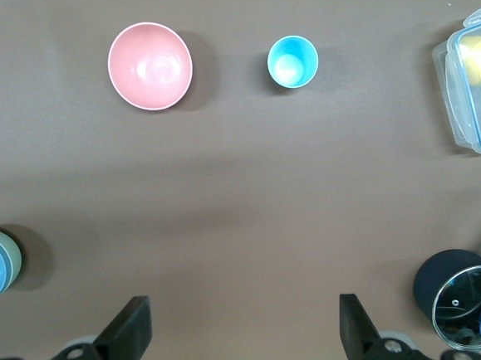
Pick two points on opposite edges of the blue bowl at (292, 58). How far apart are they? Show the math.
Real size ≈ 8.5 cm
Opposite edges: (292, 36), (292, 87)
Apparent size = 87 − 36 = 51 px
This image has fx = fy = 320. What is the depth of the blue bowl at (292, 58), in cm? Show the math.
Distance = focal length × real size ÷ apparent size = 320 × 8.5 ÷ 51 = 53.3 cm
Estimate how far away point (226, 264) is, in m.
0.632
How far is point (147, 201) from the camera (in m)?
0.606
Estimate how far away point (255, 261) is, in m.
0.631
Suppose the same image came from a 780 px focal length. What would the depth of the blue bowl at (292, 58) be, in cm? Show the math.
Distance = focal length × real size ÷ apparent size = 780 × 8.5 ÷ 51 = 130.0 cm
